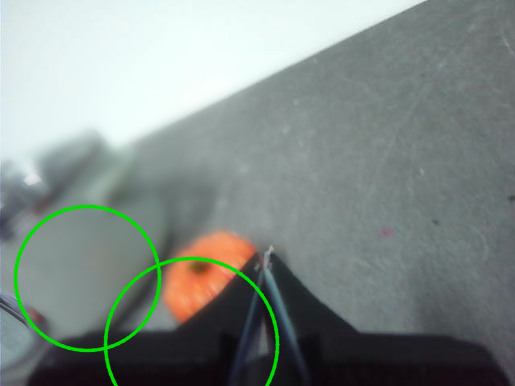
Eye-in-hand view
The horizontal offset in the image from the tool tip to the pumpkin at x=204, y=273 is 45 mm left.
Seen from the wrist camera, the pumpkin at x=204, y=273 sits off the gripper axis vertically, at 86 mm down.
